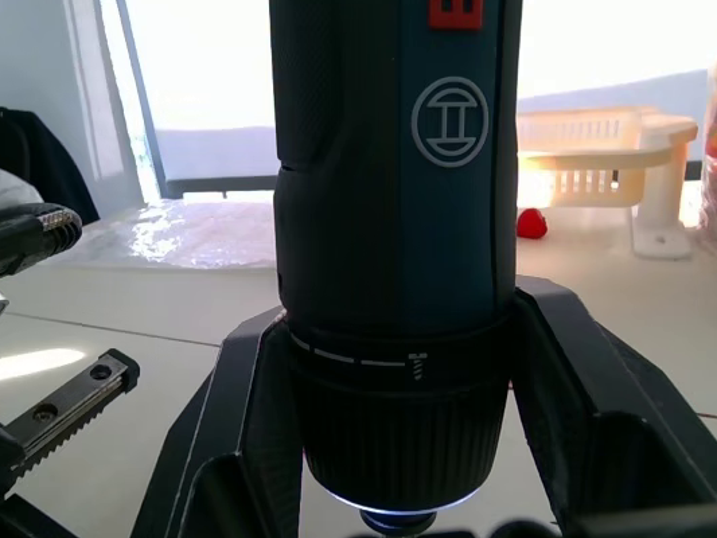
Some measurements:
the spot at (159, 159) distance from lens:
111.9 centimetres
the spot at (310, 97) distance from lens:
7.3 centimetres
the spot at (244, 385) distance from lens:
7.1 centimetres
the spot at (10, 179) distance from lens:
97.7 centimetres
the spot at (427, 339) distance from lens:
7.7 centimetres
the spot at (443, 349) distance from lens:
7.8 centimetres
